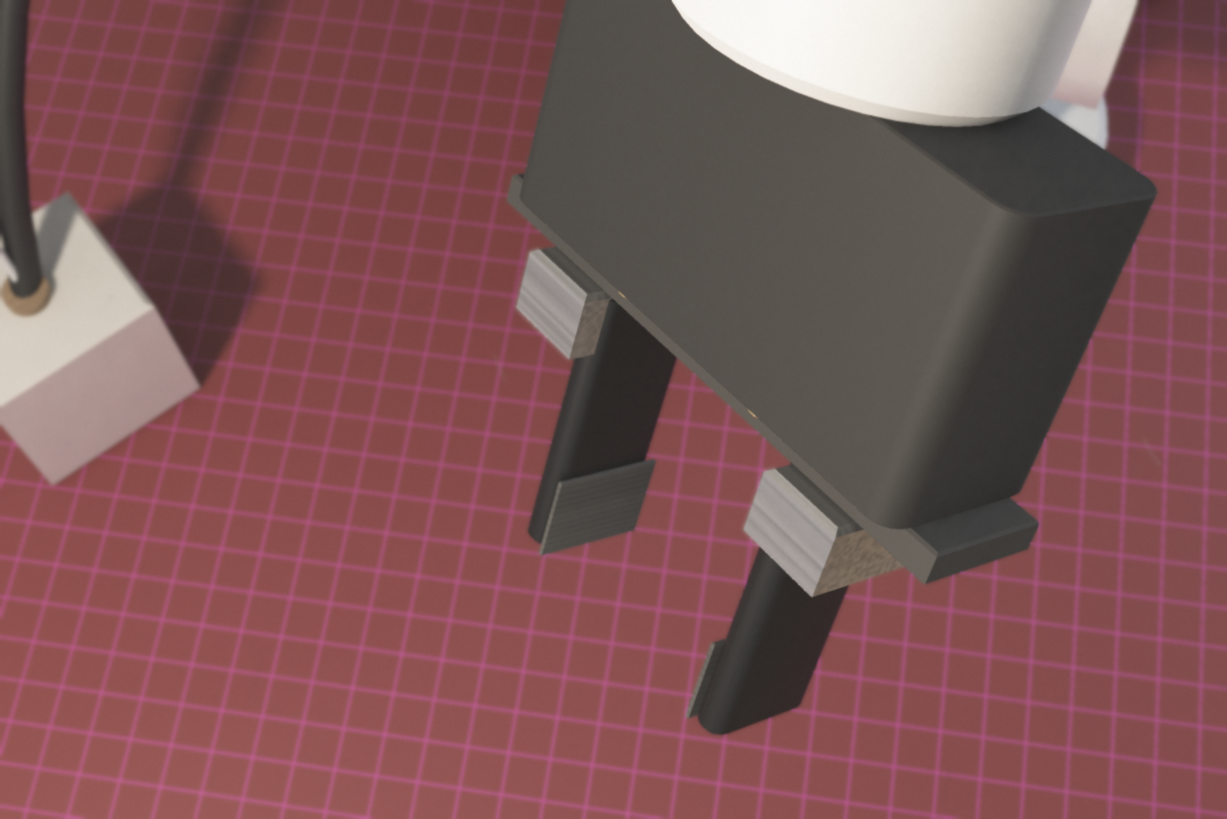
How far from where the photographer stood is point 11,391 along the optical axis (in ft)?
2.072

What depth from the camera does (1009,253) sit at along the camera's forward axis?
0.230 m

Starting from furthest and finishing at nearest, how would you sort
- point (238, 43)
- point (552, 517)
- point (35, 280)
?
point (238, 43)
point (35, 280)
point (552, 517)

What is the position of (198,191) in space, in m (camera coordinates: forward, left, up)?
(0.747, 0.171, 0.090)

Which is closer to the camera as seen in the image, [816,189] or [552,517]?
[816,189]

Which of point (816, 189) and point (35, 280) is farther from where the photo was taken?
point (35, 280)

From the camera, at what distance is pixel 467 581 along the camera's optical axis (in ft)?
2.212

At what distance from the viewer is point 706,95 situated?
0.873 feet

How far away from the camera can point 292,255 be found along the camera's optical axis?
733 mm

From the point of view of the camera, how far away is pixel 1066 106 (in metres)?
0.710

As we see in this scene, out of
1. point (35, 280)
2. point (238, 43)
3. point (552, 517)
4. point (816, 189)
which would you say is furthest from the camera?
point (238, 43)

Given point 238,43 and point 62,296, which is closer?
point 62,296

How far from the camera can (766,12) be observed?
0.236 m

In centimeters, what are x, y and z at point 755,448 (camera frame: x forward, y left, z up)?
(69.3, -5.5, -1.5)

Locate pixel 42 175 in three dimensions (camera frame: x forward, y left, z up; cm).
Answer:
(75.2, 23.7, 9.8)

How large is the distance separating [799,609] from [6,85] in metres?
0.410

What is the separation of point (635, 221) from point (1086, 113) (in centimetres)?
47.0

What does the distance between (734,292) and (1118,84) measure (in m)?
0.536

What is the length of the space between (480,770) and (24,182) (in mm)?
259

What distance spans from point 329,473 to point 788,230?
18.07 inches

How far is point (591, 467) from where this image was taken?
32.6 cm

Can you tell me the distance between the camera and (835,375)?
255 millimetres

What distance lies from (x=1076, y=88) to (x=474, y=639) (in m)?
0.287
